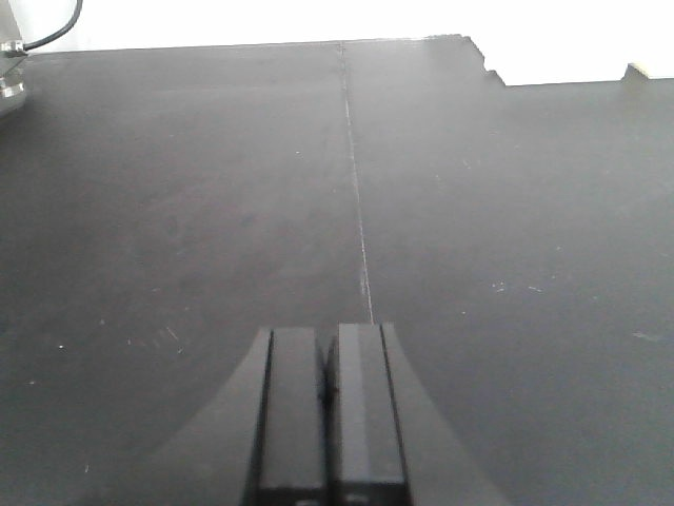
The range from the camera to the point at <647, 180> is 41.8 cm.
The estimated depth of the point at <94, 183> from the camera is 45.5 cm.
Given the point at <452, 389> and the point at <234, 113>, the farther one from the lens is the point at <234, 113>.
